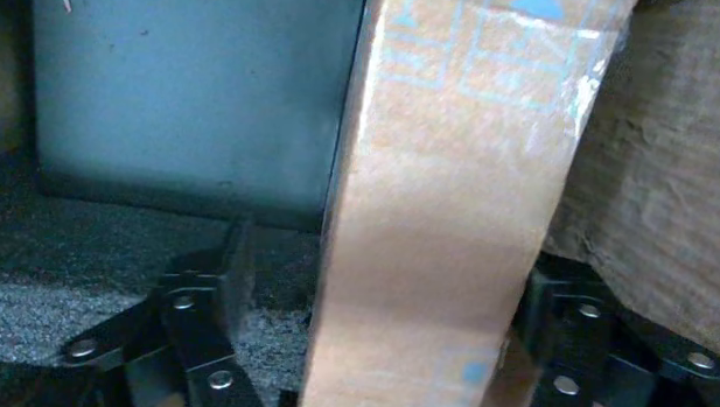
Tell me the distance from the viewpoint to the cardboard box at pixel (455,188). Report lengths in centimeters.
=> 11.7 cm
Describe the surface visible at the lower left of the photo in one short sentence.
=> It is a dark grey, speckled, rough-looking surface.
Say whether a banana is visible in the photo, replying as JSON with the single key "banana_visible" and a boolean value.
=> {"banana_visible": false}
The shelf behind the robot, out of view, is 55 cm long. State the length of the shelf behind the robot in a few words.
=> 55 cm
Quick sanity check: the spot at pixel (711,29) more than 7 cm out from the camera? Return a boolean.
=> true
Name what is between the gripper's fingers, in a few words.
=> a brown cardboard box
